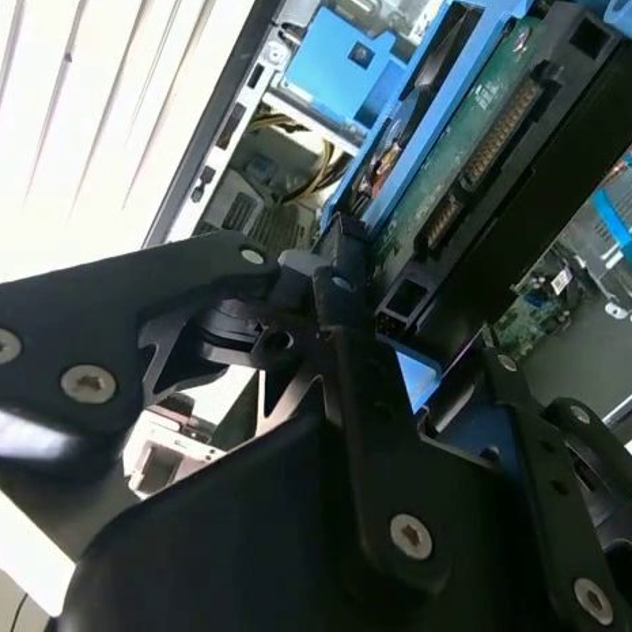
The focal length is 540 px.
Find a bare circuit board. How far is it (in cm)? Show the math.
Position in the image: (506, 68)
Edge pixels: (397, 250), (541, 25)
Size in pixels = sqrt((541 - 397)**2 + (250 - 25)**2) = 267 px
Actual size ~ 5.4 cm
Distance = focal length * actual size / size in pixels = 540 * 5.4 / 267 = 10.9 cm
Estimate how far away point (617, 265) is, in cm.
34.5
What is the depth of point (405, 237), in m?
0.12
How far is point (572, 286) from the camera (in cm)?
43.0
